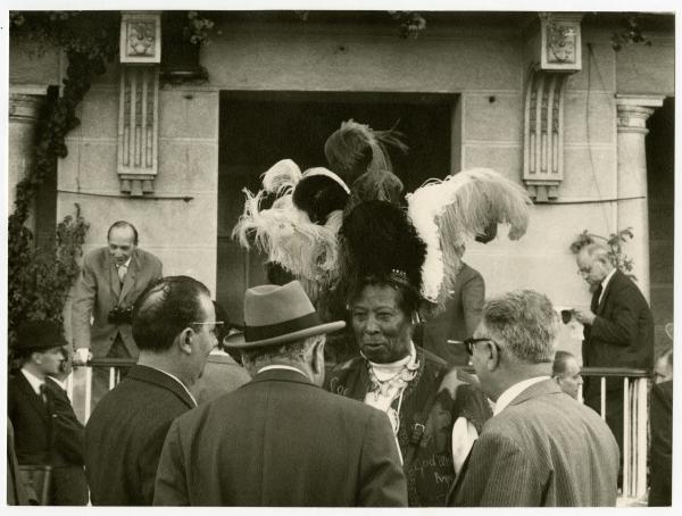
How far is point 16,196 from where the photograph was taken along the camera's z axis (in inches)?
316

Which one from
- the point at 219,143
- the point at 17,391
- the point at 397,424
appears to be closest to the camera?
the point at 397,424

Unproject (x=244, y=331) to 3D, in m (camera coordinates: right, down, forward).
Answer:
(-0.31, 0.23, 3.50)

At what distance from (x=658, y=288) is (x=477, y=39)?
8.11ft

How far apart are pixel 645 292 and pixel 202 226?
330 cm

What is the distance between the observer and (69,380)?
6.83 m

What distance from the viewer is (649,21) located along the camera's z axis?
25.7 ft

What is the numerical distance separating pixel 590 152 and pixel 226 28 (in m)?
2.88

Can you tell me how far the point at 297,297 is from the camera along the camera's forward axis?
3553 mm

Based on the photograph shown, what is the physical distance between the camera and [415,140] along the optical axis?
9.02 meters

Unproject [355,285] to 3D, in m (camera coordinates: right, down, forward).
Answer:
(0.06, 0.11, 4.47)

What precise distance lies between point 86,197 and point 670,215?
180 inches

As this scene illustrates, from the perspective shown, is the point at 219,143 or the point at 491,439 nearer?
the point at 491,439

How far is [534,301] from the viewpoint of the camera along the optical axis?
3617mm

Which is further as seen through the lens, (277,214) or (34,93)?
(34,93)

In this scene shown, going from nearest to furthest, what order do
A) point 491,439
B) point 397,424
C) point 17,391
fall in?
point 491,439 → point 397,424 → point 17,391

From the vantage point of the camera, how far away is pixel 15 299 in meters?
7.79

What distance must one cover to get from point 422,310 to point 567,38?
4070 mm

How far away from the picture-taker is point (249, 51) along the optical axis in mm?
8211

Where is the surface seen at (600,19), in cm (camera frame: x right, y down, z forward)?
(192, -176, 814)

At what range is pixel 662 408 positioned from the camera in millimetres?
5672

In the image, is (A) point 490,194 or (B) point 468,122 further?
(B) point 468,122

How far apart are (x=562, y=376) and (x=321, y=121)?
3210 millimetres
